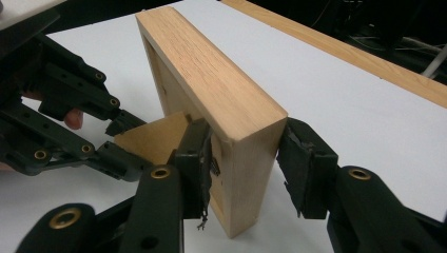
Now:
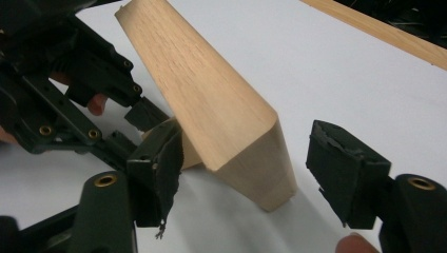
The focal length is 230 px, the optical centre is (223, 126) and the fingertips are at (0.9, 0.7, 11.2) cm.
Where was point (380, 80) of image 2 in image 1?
[336, 95]
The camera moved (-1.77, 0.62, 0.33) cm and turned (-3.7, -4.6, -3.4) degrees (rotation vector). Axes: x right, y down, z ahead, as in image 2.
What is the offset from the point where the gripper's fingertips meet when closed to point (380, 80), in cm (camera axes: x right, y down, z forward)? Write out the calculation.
Same point in image 1: (336, 95)
Lens distortion: small
Corrected for the turn = (336, 95) rotated by (3.7, 4.6, 3.4) degrees = (363, 86)
Disparity in x = 363 − 380 = -17 px
Pixels from centre = 363 − 223 = 140 px
Depth = (focal length × move right − pixels from centre × move ahead) / disparity = (230 × (-1.77) − 140 × 0.33) / (-17) = (-407.1 − 46.2) / (-17) = -453.3 / (-17) = 26.7 cm
Right of the camera = (x − centre x) × depth / focal length = (380 − 223) × 26.7 / 230 = 18.2 cm
Down from the camera = (y − centre y) × depth / focal length = (80 − 126) × 26.7 / 230 = -5.3 cm
Offset = (right, down, depth) − fingertips = (18.2, -5.3, 26.7) − (0.9, 0.7, 11.2) = (17.3, -6.0, 15.5) cm
Between the fingers? no
